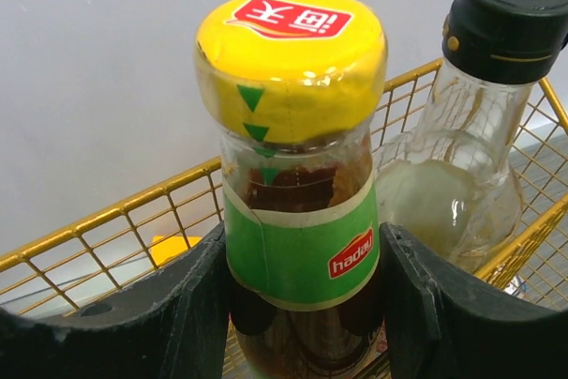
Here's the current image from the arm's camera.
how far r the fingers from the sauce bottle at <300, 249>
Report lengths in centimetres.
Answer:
5.7 centimetres
